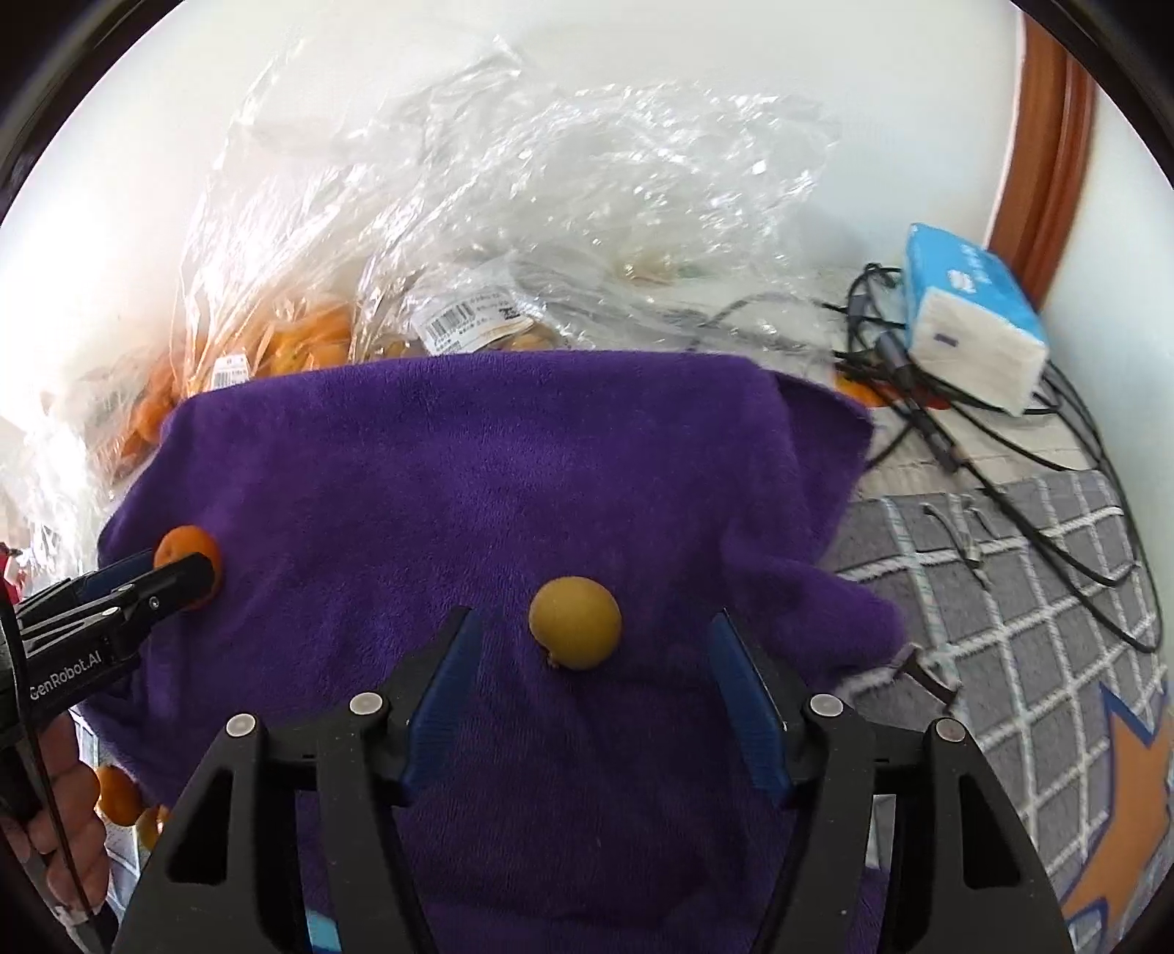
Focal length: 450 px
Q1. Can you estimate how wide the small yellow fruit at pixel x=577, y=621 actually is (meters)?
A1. approximately 0.025 meters

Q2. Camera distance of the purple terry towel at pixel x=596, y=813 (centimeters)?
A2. approximately 10.9 centimeters

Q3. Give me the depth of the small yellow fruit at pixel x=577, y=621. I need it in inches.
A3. approximately 4.9 inches

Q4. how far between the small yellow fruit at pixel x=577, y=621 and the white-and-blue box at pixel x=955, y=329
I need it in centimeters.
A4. approximately 24.6 centimeters

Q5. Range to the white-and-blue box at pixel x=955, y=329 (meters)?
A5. approximately 0.177 meters

